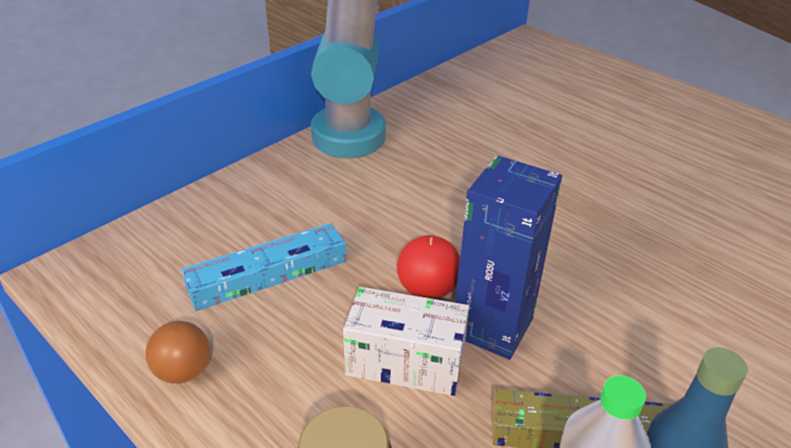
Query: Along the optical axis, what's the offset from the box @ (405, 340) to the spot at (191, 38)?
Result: I'd say 248.9 centimeters.
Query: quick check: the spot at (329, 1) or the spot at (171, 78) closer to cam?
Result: Should be the spot at (329, 1).
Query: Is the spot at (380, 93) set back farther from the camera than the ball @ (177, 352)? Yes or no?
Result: Yes.
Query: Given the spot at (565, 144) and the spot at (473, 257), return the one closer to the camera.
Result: The nearer one is the spot at (473, 257).
